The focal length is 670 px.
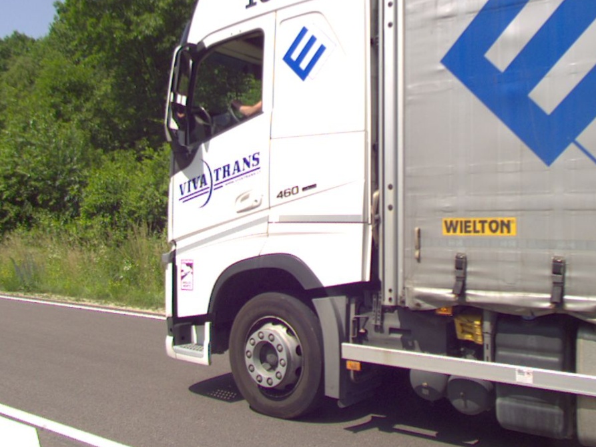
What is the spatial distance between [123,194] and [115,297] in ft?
25.3

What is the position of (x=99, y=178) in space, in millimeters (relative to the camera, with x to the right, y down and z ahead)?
(-5980, -1329, 20280)

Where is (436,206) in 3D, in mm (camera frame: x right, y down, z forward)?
(856, -101, 4065)

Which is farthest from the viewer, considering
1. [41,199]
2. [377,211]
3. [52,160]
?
[41,199]

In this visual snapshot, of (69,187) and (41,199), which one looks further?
(41,199)

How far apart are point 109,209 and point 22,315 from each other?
9996 millimetres

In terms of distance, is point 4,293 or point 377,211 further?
point 4,293

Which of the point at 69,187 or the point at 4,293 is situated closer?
the point at 4,293

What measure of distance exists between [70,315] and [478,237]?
8221mm

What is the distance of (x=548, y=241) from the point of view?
12.1 feet

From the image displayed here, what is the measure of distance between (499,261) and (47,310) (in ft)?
29.9

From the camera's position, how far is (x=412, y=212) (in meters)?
4.18

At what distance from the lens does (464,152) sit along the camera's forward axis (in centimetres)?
391

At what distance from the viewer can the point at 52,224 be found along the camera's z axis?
21.6 m

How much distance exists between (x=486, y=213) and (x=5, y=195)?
2223cm

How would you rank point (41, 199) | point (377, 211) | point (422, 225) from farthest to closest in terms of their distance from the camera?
point (41, 199) > point (422, 225) > point (377, 211)

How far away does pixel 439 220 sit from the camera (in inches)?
176

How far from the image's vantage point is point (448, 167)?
441cm

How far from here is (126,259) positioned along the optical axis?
52.8ft

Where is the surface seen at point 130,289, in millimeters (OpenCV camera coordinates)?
(-3281, 1248, 13216)

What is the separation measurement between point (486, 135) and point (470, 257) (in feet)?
2.43

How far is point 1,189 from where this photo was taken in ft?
78.1

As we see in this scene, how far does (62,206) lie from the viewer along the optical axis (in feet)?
74.9
